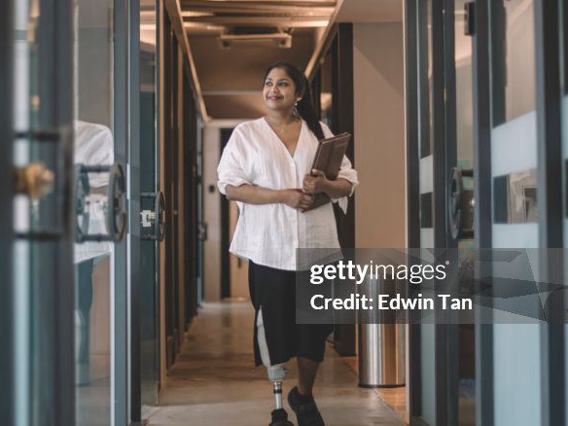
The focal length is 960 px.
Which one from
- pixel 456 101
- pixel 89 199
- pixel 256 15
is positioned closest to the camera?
pixel 89 199

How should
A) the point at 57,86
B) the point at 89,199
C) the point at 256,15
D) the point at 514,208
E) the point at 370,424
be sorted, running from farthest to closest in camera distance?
the point at 256,15 → the point at 370,424 → the point at 514,208 → the point at 89,199 → the point at 57,86

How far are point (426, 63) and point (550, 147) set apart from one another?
5.87 ft

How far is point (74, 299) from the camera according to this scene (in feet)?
6.54

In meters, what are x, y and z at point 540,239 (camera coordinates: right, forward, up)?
(0.68, 2.62, -0.07)

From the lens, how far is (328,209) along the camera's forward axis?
13.5ft

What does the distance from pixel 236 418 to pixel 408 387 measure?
0.83 metres

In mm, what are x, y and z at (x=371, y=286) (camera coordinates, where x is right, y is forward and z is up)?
(542, 6130, -459)

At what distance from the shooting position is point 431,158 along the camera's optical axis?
421 cm

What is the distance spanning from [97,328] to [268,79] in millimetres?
1696

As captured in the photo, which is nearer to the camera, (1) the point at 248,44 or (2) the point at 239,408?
(2) the point at 239,408

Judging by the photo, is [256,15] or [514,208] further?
[256,15]

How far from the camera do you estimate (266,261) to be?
13.0 ft

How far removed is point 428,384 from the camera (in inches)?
171

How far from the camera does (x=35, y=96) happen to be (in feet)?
5.38

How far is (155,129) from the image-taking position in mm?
4897

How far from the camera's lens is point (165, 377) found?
19.7ft

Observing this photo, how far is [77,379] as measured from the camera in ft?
7.22

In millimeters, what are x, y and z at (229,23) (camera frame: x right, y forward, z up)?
(-492, 8571, 1700)

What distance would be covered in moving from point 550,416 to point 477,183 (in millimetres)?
894

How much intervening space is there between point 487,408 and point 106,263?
137 centimetres

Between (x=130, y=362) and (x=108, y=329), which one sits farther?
(x=130, y=362)

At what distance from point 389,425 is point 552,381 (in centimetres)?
195
